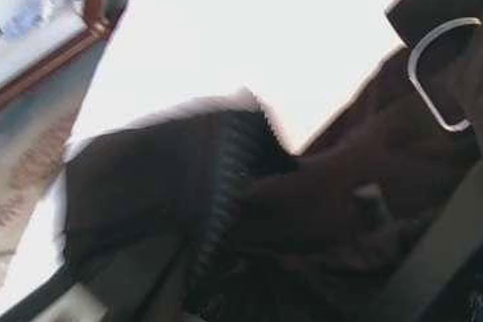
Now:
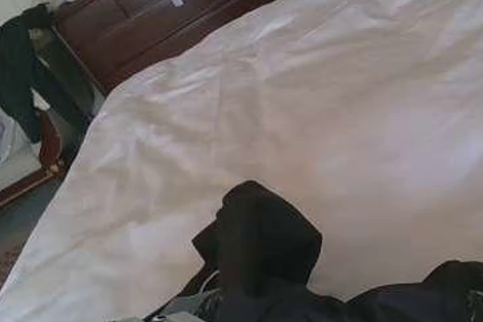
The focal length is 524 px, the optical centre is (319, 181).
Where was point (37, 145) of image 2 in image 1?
[79, 1]
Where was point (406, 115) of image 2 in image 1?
out of view
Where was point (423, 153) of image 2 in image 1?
out of view
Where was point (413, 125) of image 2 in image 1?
out of view
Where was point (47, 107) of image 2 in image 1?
out of view
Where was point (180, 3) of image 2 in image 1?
out of view
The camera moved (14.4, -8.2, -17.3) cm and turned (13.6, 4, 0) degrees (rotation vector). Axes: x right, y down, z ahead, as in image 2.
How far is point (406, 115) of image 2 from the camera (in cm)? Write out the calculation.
Match in image 1: out of view, so can't triangulate
Depth ≈ 61.2 cm
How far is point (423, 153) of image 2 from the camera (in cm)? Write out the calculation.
Match in image 1: out of view, so can't triangulate
Depth ≈ 54.5 cm
